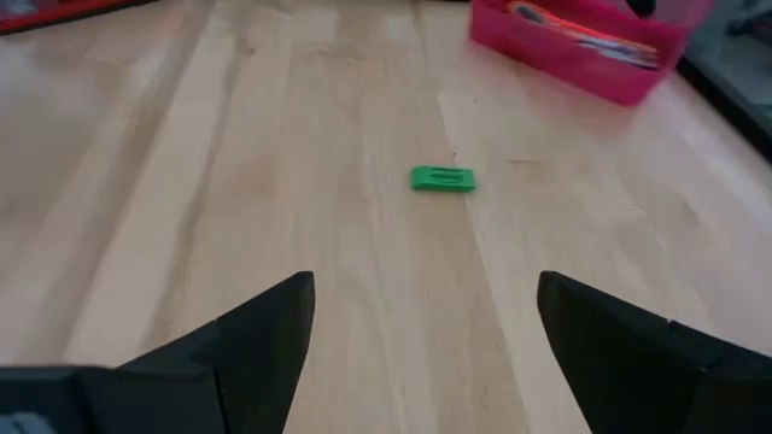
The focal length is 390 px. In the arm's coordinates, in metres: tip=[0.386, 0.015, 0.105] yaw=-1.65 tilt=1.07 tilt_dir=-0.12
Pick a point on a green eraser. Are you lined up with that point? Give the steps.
Green eraser: pixel (438, 179)
Where the gripper would land if lowered straight down: (392, 404)
Offset right in the image ~ 0.036 m
Offset up in the image ~ 0.157 m
Image right, in the arm's axes = (cos(yaw), sin(yaw)) = (cos(-1.65), sin(-1.65)) = (-0.079, -0.997)
Image up, in the arm's axes = (-sin(yaw), cos(yaw)) = (0.997, -0.079)
Move = offset right * image right + offset up * image up = 0.036 * (-0.079, -0.997) + 0.157 * (0.997, -0.079) = (0.154, -0.048) m
Goal = tip + move = (0.386, 0.015) + (0.154, -0.048) = (0.540, -0.033) m
Distance to move = sqrt(0.154**2 + (-0.048)**2) = 0.161 m
Lined up (within 0.02 m)? 0.161 >= 0.02, so no
